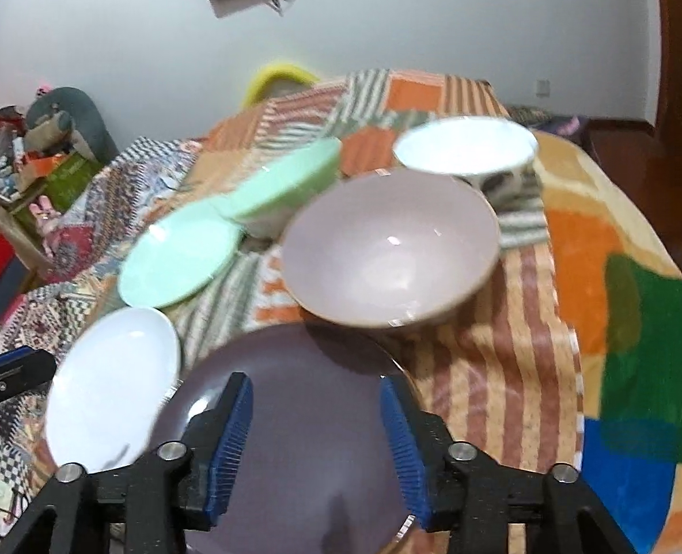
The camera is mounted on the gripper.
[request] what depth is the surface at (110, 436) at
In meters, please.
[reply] 0.247 meters
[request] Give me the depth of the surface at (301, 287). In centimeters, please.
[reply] 23.9 centimeters
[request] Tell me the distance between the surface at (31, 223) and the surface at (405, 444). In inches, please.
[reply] 73.3 inches
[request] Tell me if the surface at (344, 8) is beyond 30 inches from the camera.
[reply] yes
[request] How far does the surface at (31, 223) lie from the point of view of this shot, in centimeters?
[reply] 119.6 centimeters
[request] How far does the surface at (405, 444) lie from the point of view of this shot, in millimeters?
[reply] 85 millimeters
